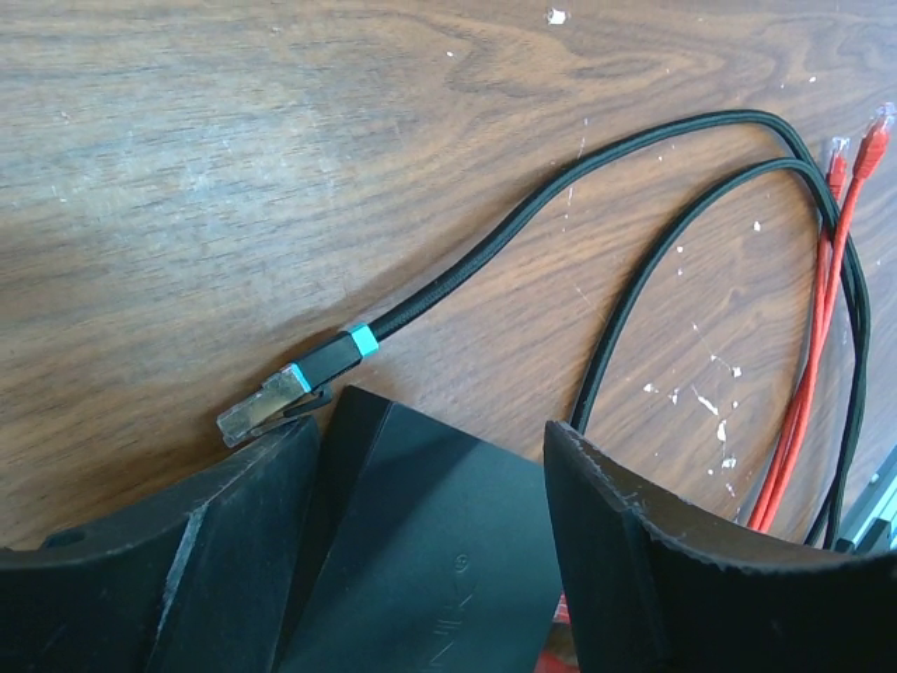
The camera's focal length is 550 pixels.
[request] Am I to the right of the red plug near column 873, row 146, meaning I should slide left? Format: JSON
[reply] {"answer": false}
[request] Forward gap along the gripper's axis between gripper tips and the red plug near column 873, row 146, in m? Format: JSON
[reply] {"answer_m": 0.26}
